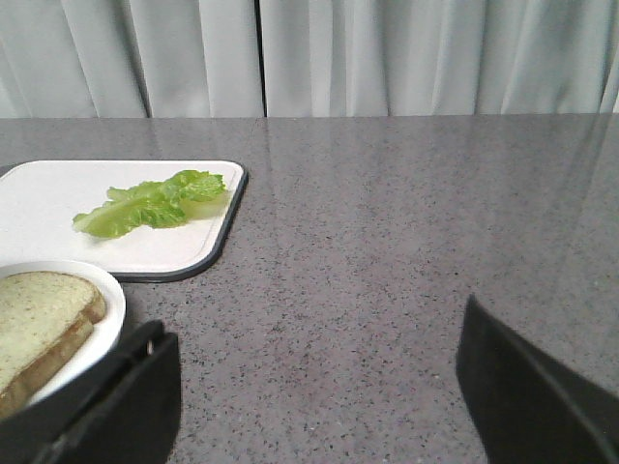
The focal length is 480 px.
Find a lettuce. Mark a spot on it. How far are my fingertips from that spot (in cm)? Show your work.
Where the fingertips would meet: at (318, 351), depth ~ 11.7 cm
Lettuce: at (158, 205), depth ~ 50.2 cm
Ahead = object depth - fingertip depth = 50.2 - 11.7 = 38.5 cm
Right of the fingertips ~ -15.9 cm
Down from the fingertips ~ -4.8 cm
Distance = sqrt(ahead**2 + right**2 + down**2) = sqrt(38.5**2 + (-15.9)**2 + (-4.8)**2) = 41.9 cm
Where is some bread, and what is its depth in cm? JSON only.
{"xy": [50, 309], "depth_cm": 36.4}
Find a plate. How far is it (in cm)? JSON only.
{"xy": [103, 337], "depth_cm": 35.5}
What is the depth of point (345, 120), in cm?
76.3
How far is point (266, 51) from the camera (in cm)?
73.2
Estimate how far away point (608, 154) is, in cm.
62.5
